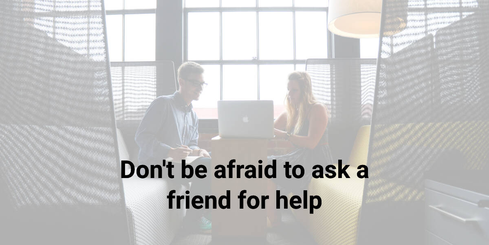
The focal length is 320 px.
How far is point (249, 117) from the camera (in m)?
1.905
